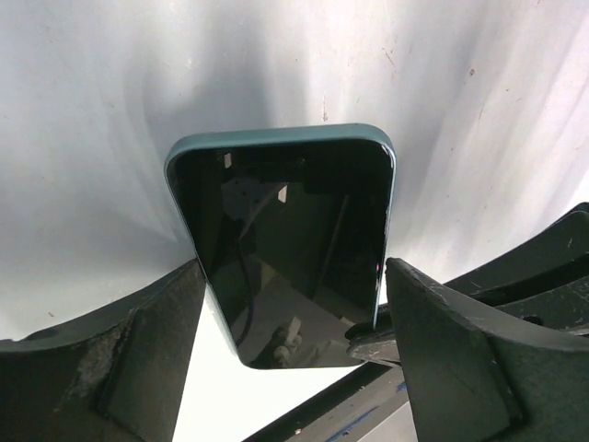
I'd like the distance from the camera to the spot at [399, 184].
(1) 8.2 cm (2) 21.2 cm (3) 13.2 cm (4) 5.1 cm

(2) 21.2 cm

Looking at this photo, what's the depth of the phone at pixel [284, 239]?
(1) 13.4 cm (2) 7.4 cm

(1) 13.4 cm

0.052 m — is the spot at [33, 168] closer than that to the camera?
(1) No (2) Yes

(1) No

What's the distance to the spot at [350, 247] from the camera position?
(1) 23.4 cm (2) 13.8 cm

(2) 13.8 cm

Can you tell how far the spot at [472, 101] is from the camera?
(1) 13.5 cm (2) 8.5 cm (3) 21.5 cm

(3) 21.5 cm

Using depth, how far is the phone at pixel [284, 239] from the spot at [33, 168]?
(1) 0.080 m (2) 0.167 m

(1) 0.080 m

